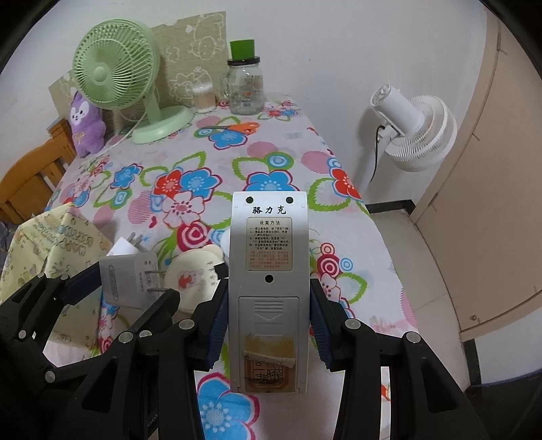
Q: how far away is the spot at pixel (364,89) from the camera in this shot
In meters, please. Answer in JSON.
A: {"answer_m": 0.521}
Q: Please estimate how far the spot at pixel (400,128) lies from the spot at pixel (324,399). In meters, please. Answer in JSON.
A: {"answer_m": 0.665}
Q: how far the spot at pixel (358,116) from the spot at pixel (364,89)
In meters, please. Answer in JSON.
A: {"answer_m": 0.114}
